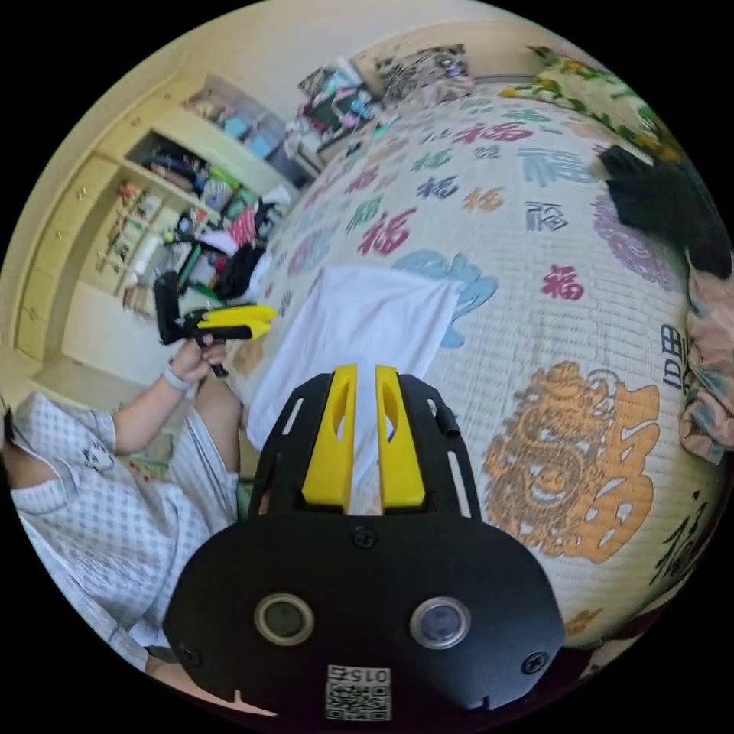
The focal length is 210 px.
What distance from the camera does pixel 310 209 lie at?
64.9 cm

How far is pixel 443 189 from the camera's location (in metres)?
0.29

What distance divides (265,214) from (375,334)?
1.33 meters

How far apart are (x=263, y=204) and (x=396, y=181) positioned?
3.460ft

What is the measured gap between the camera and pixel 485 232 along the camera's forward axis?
0.758 ft

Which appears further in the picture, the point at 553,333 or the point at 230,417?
the point at 230,417

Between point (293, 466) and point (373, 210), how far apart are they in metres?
0.51

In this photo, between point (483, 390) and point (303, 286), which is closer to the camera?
point (483, 390)

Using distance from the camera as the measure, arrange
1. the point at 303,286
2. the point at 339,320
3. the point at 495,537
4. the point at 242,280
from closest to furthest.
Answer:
the point at 495,537 → the point at 339,320 → the point at 303,286 → the point at 242,280

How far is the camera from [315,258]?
47.5 centimetres

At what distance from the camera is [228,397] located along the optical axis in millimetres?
564

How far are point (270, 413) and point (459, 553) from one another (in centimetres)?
41.4

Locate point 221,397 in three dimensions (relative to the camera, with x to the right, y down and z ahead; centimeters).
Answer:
(-43.5, 7.2, 54.8)

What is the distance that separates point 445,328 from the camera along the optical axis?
234mm

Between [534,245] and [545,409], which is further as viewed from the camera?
[534,245]

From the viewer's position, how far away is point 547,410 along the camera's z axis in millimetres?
151

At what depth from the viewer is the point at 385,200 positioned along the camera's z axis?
1.246 feet

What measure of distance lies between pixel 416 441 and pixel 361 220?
19.54 inches

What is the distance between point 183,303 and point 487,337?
258.4cm

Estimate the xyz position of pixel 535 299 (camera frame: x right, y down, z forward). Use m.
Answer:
(0.179, -0.079, 0.180)

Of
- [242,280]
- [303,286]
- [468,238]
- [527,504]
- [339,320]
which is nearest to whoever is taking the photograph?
[527,504]

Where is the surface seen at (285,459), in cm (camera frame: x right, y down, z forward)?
(-2.9, 3.0, 6.9)

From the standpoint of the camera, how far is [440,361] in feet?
0.75
